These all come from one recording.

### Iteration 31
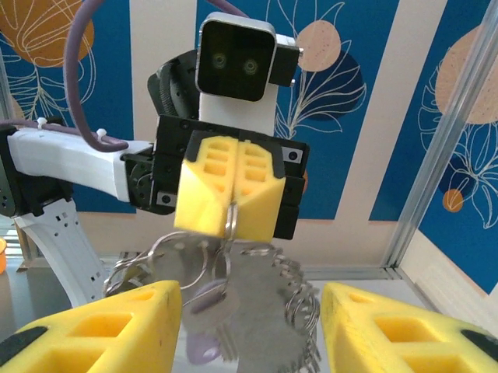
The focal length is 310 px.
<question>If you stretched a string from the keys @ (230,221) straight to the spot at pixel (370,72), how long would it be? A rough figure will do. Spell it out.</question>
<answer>seventy centimetres</answer>
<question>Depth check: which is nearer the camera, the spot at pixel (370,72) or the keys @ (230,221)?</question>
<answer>the keys @ (230,221)</answer>
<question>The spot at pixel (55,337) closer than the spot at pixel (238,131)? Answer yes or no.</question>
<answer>yes</answer>

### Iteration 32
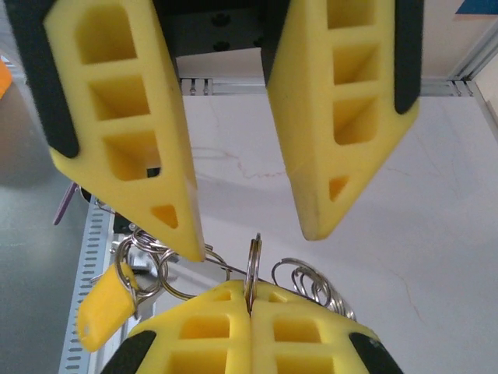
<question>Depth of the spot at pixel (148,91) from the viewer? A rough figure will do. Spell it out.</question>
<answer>six centimetres</answer>
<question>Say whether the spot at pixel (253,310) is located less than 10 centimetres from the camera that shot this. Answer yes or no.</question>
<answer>yes</answer>
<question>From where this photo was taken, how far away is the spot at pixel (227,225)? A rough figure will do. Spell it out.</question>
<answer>fifty-four centimetres</answer>
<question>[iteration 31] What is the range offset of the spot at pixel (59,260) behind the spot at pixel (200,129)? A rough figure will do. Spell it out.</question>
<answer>twenty-three centimetres</answer>
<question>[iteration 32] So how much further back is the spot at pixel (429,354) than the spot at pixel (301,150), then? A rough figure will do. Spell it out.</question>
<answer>thirty-nine centimetres</answer>

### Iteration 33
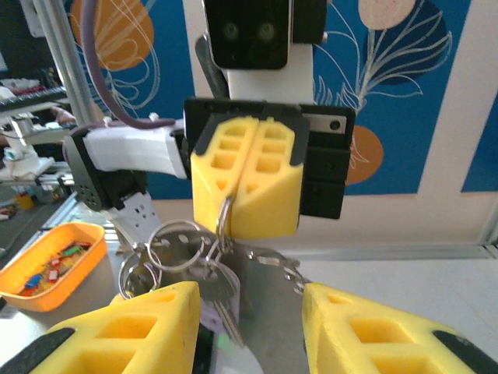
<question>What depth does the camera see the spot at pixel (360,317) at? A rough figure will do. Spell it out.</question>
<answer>seven centimetres</answer>
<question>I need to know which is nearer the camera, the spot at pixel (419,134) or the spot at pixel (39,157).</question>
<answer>the spot at pixel (419,134)</answer>
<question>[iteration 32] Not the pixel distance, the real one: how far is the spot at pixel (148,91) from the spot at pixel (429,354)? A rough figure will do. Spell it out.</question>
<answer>fifty-eight centimetres</answer>
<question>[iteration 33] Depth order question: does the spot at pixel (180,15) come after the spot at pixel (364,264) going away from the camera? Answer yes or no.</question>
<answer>no</answer>
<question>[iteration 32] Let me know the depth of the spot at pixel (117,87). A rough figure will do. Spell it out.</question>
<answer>six centimetres</answer>
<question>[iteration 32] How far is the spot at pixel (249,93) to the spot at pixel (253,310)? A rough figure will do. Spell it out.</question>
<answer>sixty-six centimetres</answer>
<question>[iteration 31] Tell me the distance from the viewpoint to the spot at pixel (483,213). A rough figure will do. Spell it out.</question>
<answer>sixty-nine centimetres</answer>
